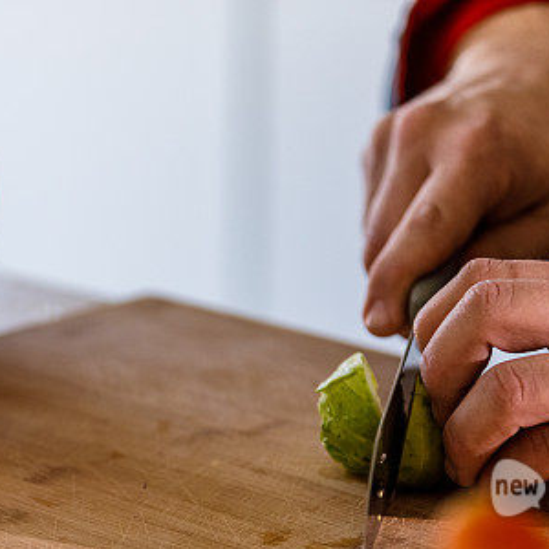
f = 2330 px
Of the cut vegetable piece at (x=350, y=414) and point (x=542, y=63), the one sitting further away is point (x=542, y=63).
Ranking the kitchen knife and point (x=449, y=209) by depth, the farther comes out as point (x=449, y=209).
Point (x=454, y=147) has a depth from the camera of 95.9 cm.
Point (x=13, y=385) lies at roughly 92.9 cm from the camera.
